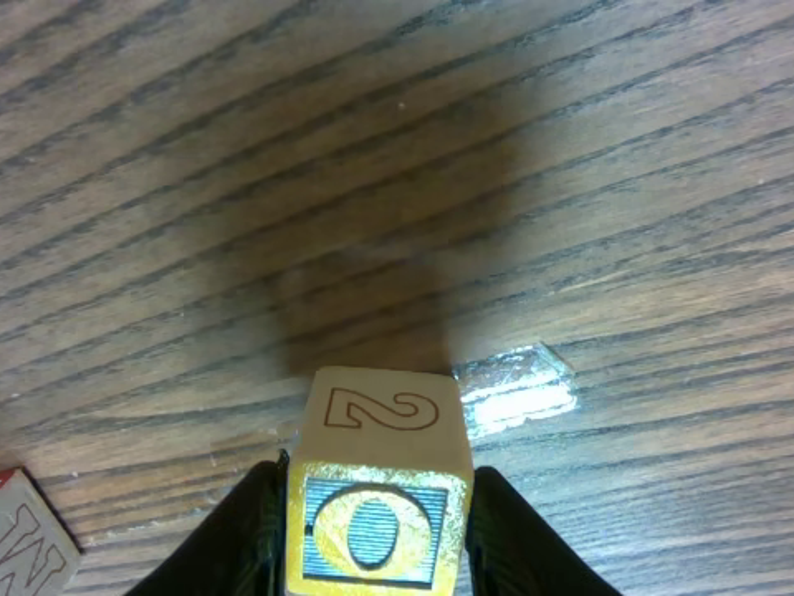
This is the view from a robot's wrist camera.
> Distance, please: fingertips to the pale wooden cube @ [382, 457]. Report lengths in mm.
11 millimetres
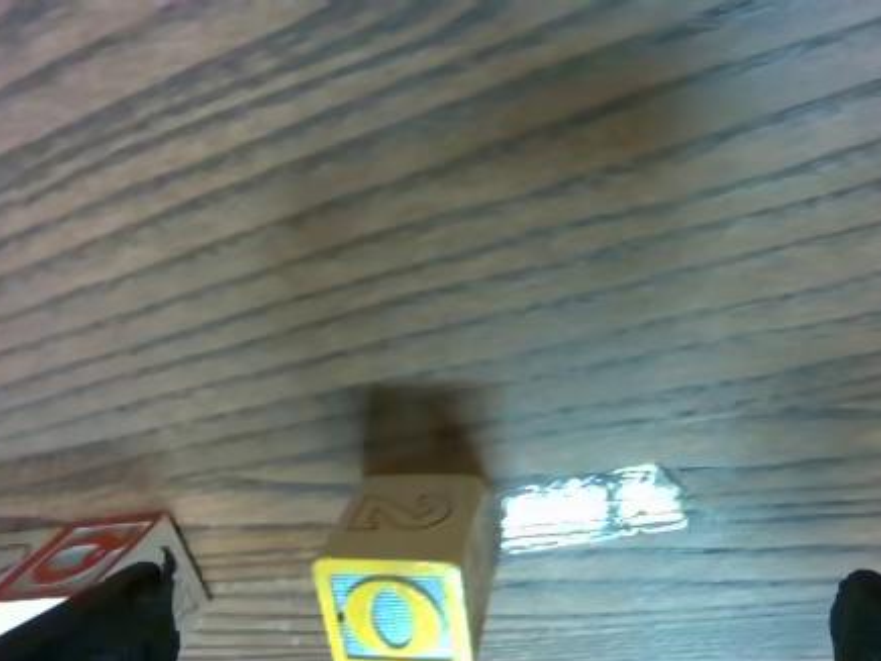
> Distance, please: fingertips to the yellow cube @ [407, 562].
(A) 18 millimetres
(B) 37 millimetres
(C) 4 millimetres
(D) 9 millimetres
(B) 37 millimetres
